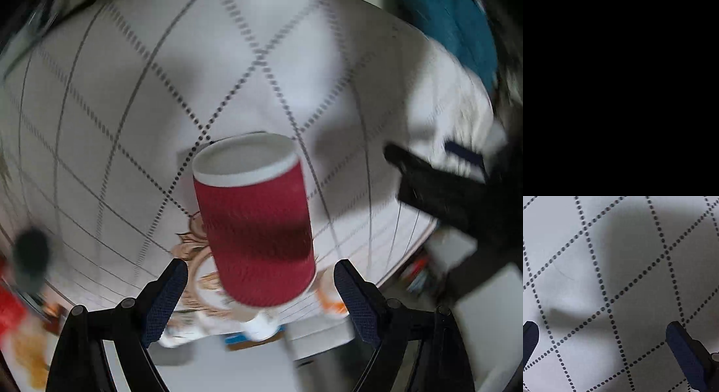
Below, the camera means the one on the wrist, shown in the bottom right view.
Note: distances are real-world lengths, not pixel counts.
How far apart, point to point, are the point at (672, 276) and the point at (630, 308)? -> 51 mm.
Along the viewing direction, how far away is the point at (672, 276)? -> 154 mm.
what is distance of the point at (538, 383) to the camera -> 168 mm.
Tell me the distance from the viewpoint to the point at (616, 231). -> 145 mm.
camera to the point at (674, 228) distance pls -> 147 mm.
